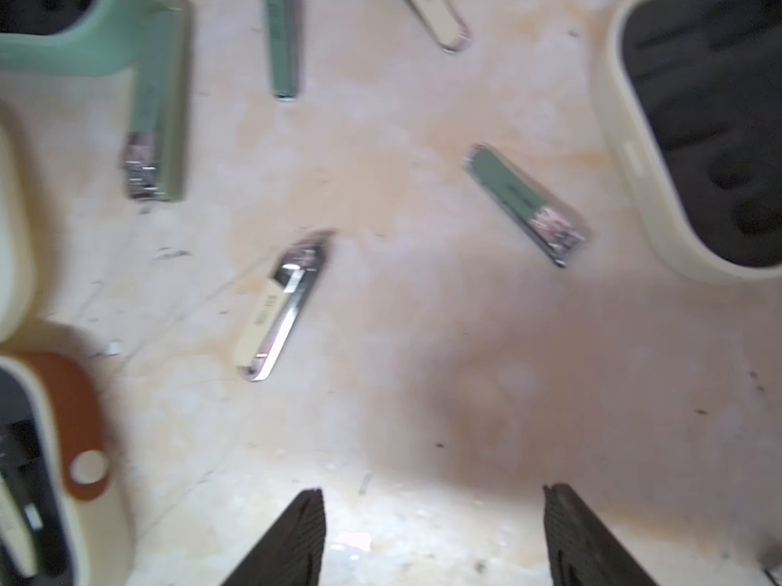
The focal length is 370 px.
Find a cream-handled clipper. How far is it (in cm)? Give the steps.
Location: (290, 283)
Edges: (244, 376), (315, 231)
Size in pixels = sqrt((315 - 244)^2 + (376 - 231)^2) = 161 px
Physical size: about 6.3 cm
Distance from the camera = focal length * physical size / size in pixels = 370 * 6.3 / 161 = 14.5 cm
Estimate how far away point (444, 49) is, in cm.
15.6
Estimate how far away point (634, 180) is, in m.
0.137
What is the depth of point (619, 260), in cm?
14.3
